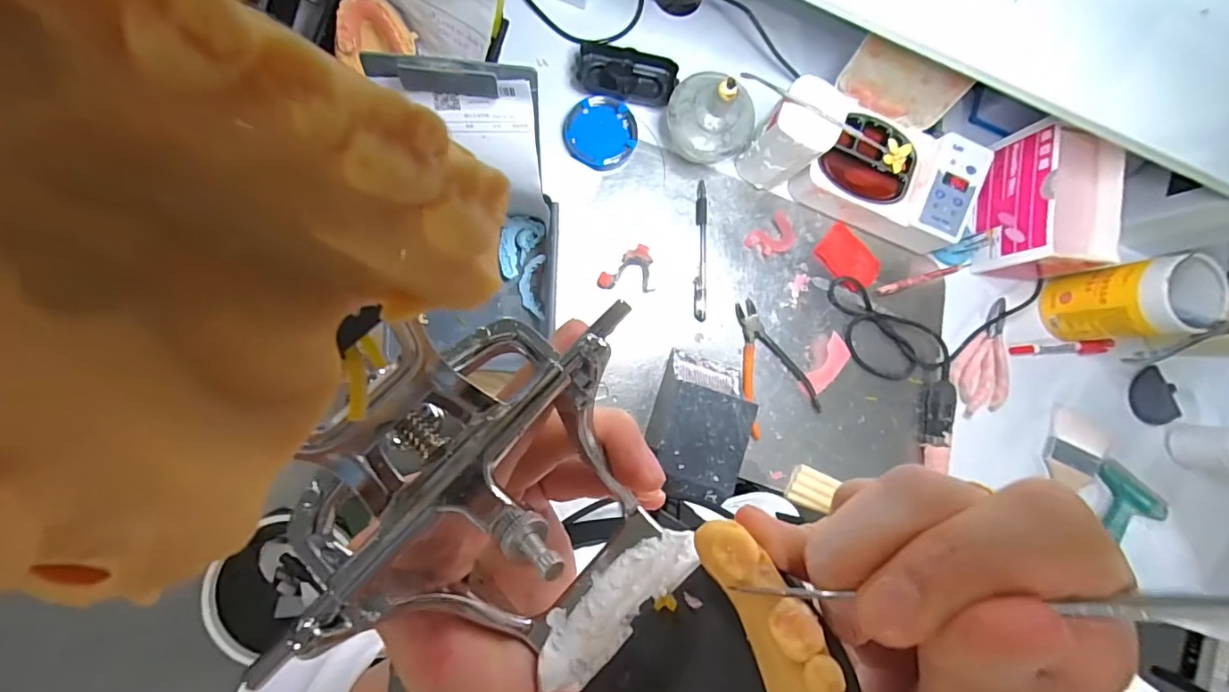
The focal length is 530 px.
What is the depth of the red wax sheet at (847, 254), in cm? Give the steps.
Edges: (824, 234), (873, 283)
True size across the view ≈ 8.2 cm
Size in the image = sqrt((873 - 824)^2 + (283 - 234)^2) = 69 px
Depth = focal length * true size / size in the image = 530 * 8.2 / 69 = 63.0 cm
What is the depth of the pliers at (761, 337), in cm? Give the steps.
Edges: (738, 303), (818, 413)
True size across the view ≈ 15.4 cm
Size in the image = sqrt((818 - 738)^2 + (413 - 303)^2) = 136 px
Depth = focal length * true size / size in the image = 530 * 15.4 / 136 = 60.0 cm
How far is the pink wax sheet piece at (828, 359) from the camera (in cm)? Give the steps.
Edges: (805, 375), (847, 347)
True size across the view ≈ 5.8 cm
Size in the image = sqrt((847 - 805)^2 + (375 - 347)^2) = 50 px
Depth = focal length * true size / size in the image = 530 * 5.8 / 50 = 61.5 cm
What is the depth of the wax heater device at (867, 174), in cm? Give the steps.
Edges: (740, 75), (988, 173)
True size across the view ≈ 28.7 cm
Size in the image = sqrt((988 - 740)^2 + (173 - 75)^2) = 267 px
Depth = focal length * true size / size in the image = 530 * 28.7 / 267 = 57.0 cm
